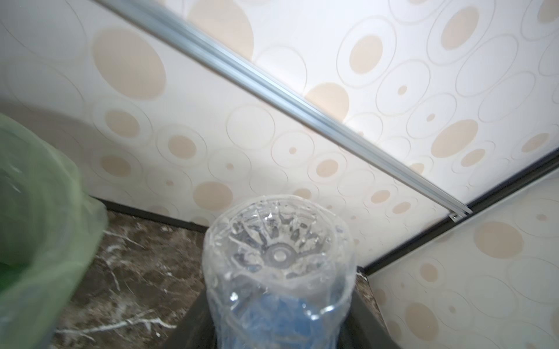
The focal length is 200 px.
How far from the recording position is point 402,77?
377 mm

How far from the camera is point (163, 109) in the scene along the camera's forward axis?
376mm

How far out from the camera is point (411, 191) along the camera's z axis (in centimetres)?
60.0

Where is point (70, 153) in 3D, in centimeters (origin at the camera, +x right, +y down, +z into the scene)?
(-43.3, -4.2, 40.8)

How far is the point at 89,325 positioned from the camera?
13.05 inches

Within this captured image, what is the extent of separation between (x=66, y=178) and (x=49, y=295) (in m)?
0.095

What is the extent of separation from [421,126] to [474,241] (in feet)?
1.563

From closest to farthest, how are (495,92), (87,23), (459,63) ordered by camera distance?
1. (87,23)
2. (459,63)
3. (495,92)

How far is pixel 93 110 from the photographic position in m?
0.363

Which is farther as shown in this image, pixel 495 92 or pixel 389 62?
pixel 495 92

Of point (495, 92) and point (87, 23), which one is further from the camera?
point (495, 92)

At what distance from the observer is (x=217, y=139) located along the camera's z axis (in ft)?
1.410

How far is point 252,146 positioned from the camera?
0.451 meters

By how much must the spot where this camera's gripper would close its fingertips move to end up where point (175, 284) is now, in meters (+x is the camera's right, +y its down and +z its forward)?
(-0.227, 0.180, 0.345)

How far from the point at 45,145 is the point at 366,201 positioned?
26.55 inches

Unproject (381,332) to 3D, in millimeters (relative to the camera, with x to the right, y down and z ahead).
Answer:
(33, 46, 61)

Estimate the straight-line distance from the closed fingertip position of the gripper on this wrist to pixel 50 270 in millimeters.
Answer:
173

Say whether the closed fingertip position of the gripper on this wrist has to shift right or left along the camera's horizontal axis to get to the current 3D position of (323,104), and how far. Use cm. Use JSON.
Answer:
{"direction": "right", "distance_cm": 9.4}

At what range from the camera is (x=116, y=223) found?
17.78 inches

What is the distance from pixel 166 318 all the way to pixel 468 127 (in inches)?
30.69

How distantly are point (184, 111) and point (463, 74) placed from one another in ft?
1.816

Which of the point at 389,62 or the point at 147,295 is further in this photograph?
the point at 147,295

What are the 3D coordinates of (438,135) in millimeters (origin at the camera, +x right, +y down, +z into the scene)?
(393, -90, 473)

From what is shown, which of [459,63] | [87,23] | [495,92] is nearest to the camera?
[87,23]

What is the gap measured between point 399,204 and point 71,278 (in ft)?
2.432

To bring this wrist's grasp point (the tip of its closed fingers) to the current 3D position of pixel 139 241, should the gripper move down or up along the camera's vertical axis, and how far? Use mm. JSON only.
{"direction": "down", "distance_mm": 94}

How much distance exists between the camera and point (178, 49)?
31.7cm
